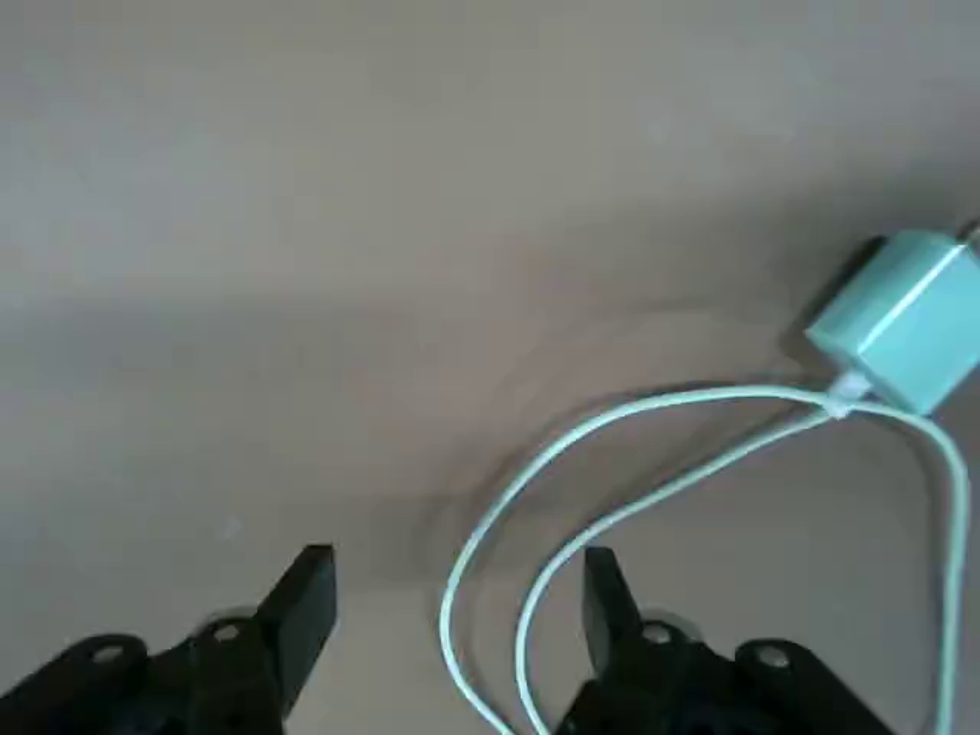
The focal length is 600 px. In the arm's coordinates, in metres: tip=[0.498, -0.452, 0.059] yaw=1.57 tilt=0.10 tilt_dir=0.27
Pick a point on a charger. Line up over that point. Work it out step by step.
Charger: pixel (899, 328)
Where the gripper would land: (468, 476)
Gap right in the image ≈ 0.137 m
Gap up in the image ≈ 0.056 m
Image right, in the arm's axes = (cos(yaw), sin(yaw)) = (cos(1.57), sin(1.57)) = (0.001, 1.000)
Image up, in the arm's axes = (-sin(yaw), cos(yaw)) = (-1.000, 0.001)
Move = gap right · image right + gap up · image up = 0.137 · (0.001, 1.000) + 0.056 · (-1.000, 0.001) = (-0.056, 0.137) m
Goal = tip + move = (0.498, -0.452) + (-0.056, 0.137) = (0.442, -0.315) m
Distance to move = √((-0.056)² + 0.137²) = 0.148 m
Lined up already (within 0.02 m)? 0.148 ≥ 0.02, so no
